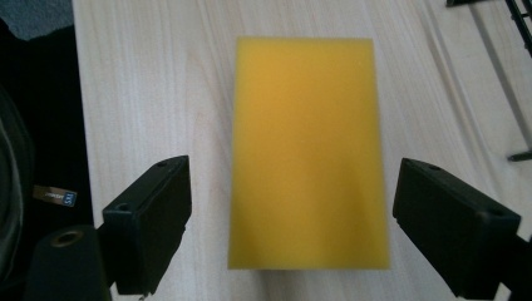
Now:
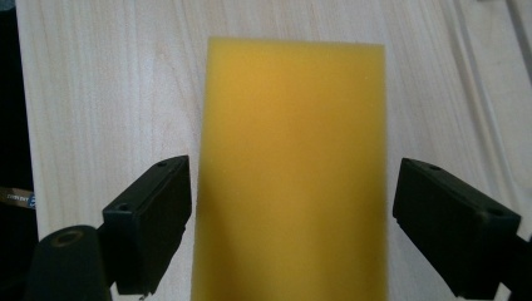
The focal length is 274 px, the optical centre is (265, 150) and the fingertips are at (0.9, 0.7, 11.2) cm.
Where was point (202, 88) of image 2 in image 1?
[227, 85]
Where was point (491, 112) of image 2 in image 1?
[465, 95]
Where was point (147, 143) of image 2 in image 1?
[182, 136]
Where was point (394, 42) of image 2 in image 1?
[381, 41]
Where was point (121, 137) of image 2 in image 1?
[160, 130]
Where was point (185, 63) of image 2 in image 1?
[211, 63]
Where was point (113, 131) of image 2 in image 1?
[154, 124]
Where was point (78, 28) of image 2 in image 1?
[124, 39]
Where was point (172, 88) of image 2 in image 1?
[201, 86]
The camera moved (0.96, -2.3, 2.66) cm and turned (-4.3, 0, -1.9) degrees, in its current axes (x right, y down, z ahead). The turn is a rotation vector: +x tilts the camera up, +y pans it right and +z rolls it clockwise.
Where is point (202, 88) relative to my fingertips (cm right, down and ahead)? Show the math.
Match in image 1: (227, 85)
Lens distortion: small
Corrected for the turn = (227, 85) rotated by (4.3, 0, 1.9) degrees = (229, 62)
Parallax in x = 229 - 202 = 27 px
Pixels from centre = 229 - 265 = -36 px
Depth = (focal length * move right - pixels from centre * move ahead) / parallax = (274 * 0.96 - (-36) * 2.66) / 27 = (263.04 - (-95.76)) / 27 = 358.8 / 27 = 13.3 cm
Right of the camera = (x - centre x) * depth / focal length = (202 - 265) * 13.3 / 274 = -3.1 cm
Down from the camera = (y - centre y) * depth / focal length = (88 - 150) * 13.3 / 274 = -3.0 cm
Offset = (right, down, depth) - fingertips = (-3.1, -3.0, 13.3) - (0.9, 0.7, 11.2) = (-4.0, -3.7, 2.1) cm
Between the fingers? no
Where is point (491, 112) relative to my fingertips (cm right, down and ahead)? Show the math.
Match in image 1: (465, 95)
Lens distortion: small
Corrected for the turn = (465, 95) rotated by (4.3, 0, 1.9) degrees = (471, 80)
Parallax in y = 80 - 112 = -32 px
Pixels from centre = 80 - 150 = -70 px
Depth = (focal length * move down - pixels from centre * move ahead) / parallax = (274 * (-2.3) - (-70) * 2.66) / (-32) = (-630.2 - (-186.2)) / (-32) = -444 / (-32) = 13.9 cm
Right of the camera: about 11.6 cm
Down from the camera: about -2.0 cm
Offset = (right, down, depth) - fingertips = (11.6, -2.0, 13.9) - (0.9, 0.7, 11.2) = (10.7, -2.7, 2.7) cm
Between the fingers? no
